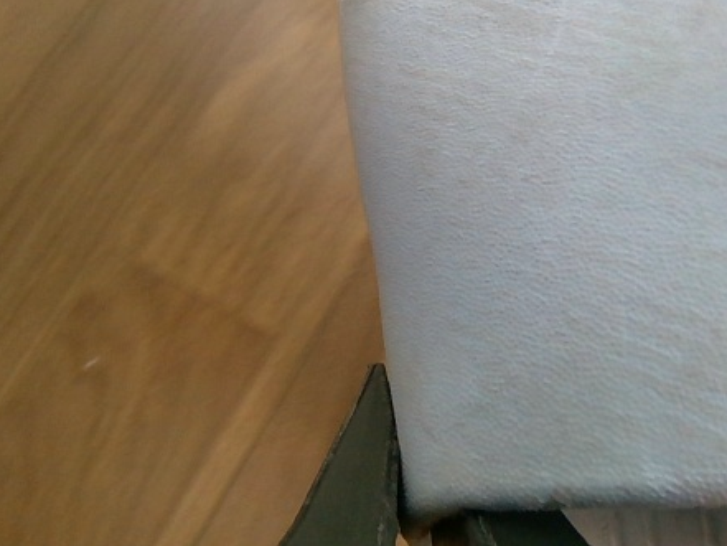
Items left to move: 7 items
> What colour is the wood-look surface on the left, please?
Warm brown
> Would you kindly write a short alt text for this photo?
Close-up of a pale, finely textured object with dark pointed pieces beneath it, over a wood-look surface.
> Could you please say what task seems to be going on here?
A gripper seems to be holding or moving close to a pale, textured object above a floor, though the exact task is unclear.
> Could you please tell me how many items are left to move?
7 items
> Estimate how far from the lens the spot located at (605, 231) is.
roughly 69 millimeters
